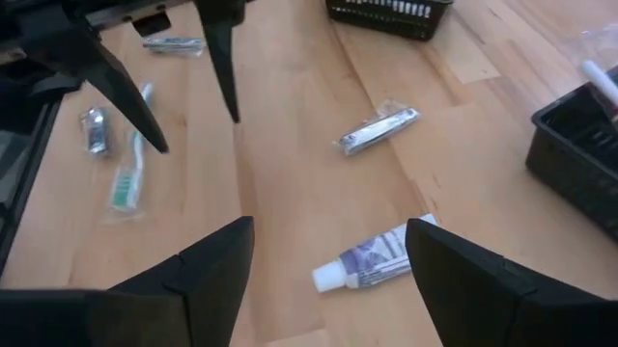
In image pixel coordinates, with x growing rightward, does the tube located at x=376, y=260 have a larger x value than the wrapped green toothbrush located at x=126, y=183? Yes
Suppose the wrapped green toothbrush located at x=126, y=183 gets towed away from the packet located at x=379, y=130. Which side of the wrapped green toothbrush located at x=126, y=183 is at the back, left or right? Right
